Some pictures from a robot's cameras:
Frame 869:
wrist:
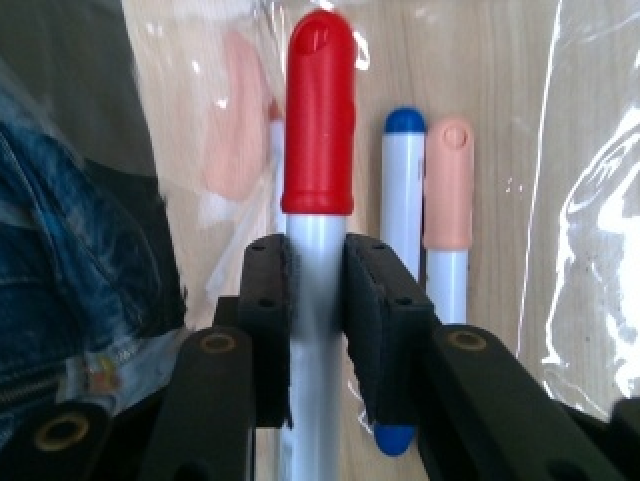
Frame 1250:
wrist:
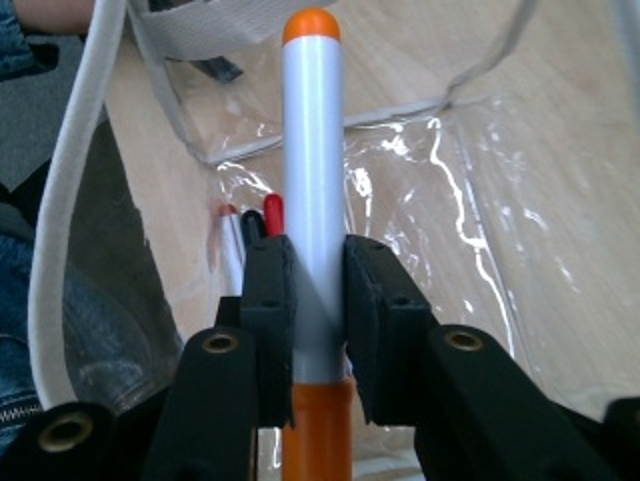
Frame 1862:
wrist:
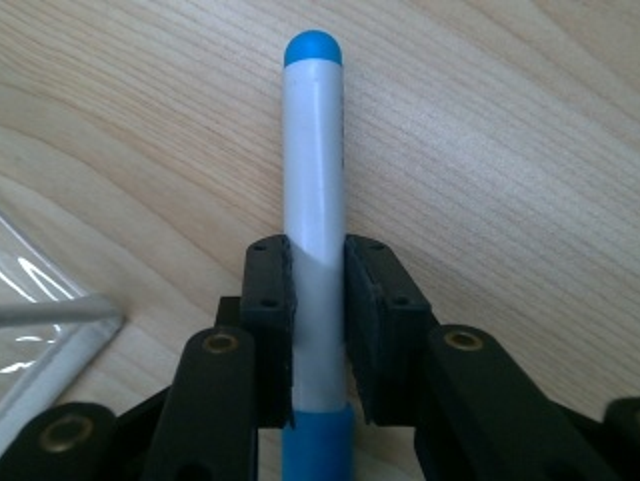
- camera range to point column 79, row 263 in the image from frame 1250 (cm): 37.2
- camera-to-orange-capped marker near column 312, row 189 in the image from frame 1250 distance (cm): 12.3
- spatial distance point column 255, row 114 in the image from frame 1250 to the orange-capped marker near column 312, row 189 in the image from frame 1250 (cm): 24.5
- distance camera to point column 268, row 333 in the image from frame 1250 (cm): 7.9
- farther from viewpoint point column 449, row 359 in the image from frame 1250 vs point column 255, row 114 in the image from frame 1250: point column 255, row 114 in the image from frame 1250
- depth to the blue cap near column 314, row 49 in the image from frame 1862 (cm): 8.5
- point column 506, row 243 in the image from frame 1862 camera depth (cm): 11.8
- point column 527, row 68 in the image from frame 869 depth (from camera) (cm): 16.1
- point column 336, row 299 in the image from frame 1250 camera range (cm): 11.8
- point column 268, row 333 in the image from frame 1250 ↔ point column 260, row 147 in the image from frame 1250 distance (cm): 27.1
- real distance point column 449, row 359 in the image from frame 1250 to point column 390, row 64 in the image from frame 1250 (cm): 33.0
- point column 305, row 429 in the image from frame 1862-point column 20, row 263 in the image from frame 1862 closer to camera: point column 305, row 429 in the image from frame 1862
